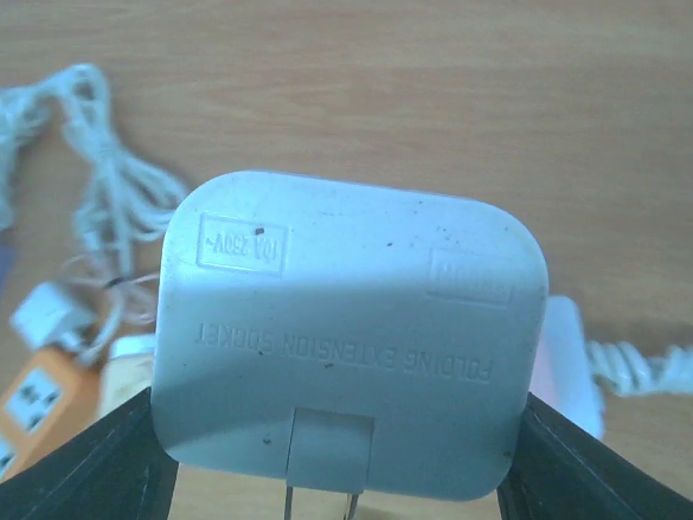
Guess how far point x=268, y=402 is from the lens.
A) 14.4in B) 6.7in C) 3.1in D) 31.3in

C) 3.1in

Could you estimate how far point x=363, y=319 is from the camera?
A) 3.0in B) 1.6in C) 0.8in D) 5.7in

A) 3.0in

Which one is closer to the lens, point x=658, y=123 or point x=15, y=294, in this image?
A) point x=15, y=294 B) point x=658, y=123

B) point x=658, y=123

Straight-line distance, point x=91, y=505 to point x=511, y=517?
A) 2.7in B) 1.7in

A) 2.7in

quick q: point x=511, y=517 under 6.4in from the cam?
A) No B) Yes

B) Yes

